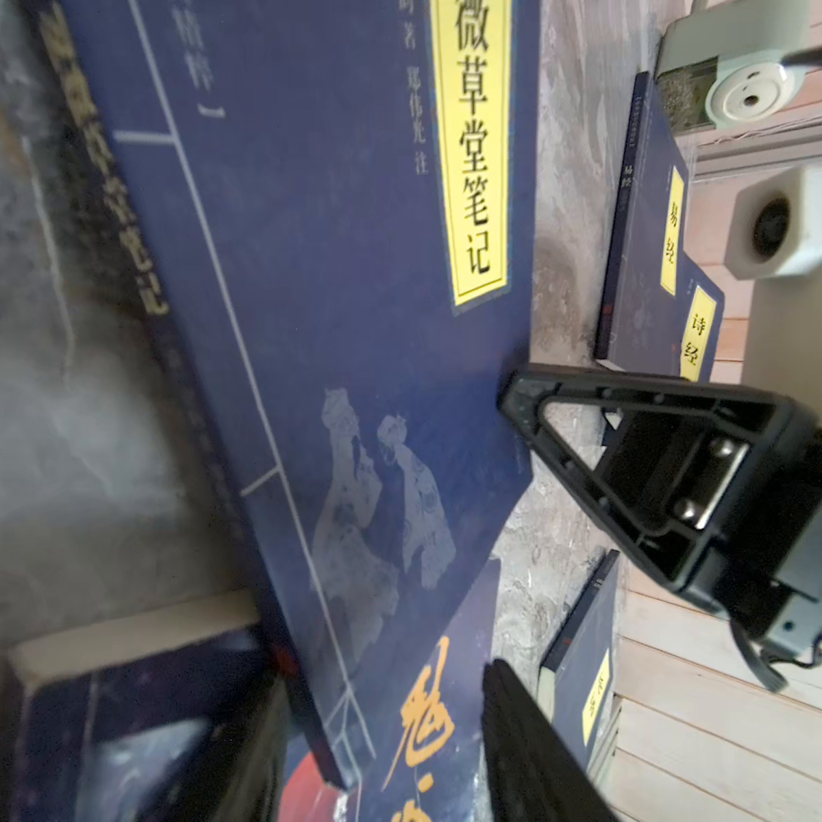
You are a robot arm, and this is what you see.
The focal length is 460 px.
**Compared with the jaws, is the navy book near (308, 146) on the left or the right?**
Left.

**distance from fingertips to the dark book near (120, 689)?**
0.049 meters.

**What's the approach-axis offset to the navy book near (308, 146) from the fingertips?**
0.026 meters.

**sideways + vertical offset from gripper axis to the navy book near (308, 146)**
0.013 meters left and 0.092 meters up.

